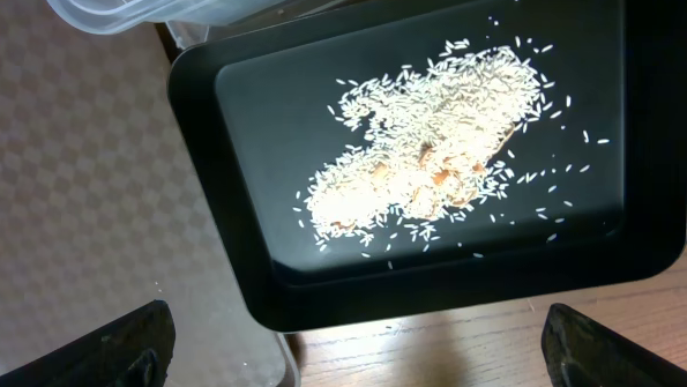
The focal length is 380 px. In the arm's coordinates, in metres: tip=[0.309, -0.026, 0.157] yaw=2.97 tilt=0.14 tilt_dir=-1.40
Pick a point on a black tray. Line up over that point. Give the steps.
Black tray: pixel (255, 88)
Going straight down, the gripper lands at: (366, 178)
Offset right in the image: about -0.072 m
Offset up in the image: about 0.058 m
Image right, in the arm's axes = (cos(yaw), sin(yaw)) = (cos(2.97), sin(2.97)) = (-0.985, 0.171)
Image up, in the arm's axes = (-sin(yaw), cos(yaw)) = (-0.171, -0.985)
Move = offset right * image right + offset up * image up = -0.072 * (-0.985, 0.171) + 0.058 * (-0.171, -0.985) = (0.061, -0.069) m
New position = tip + move = (0.309, -0.026) + (0.061, -0.069) = (0.370, -0.095) m
Distance to move = sqrt(0.061^2 + (-0.069)^2) = 0.092 m
Lined up before the move (within 0.02 m)? 0.092 >= 0.02, so no
